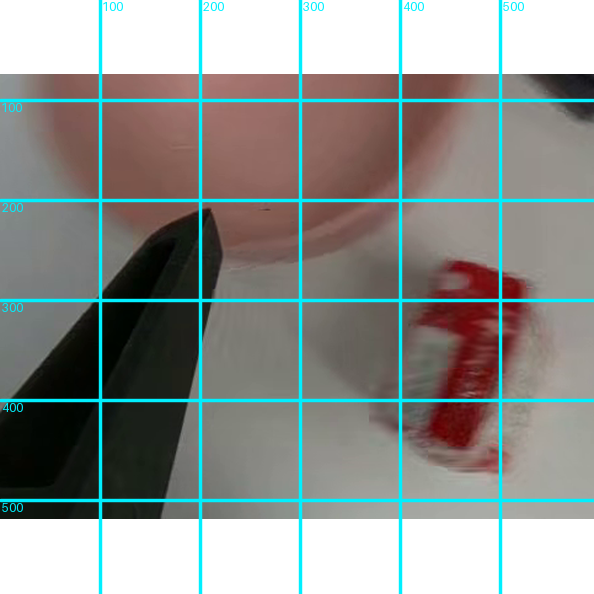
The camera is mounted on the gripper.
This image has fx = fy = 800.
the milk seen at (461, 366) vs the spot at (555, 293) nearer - the milk seen at (461, 366)
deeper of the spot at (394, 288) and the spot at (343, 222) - the spot at (394, 288)
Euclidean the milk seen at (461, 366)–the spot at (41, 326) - 20.4 cm
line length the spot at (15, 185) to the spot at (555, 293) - 23.7 cm
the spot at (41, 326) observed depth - 34.9 cm
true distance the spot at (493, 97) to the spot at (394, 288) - 9.0 cm
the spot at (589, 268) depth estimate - 28.4 cm
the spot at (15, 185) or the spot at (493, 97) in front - the spot at (493, 97)
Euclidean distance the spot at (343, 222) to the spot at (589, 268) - 10.5 cm
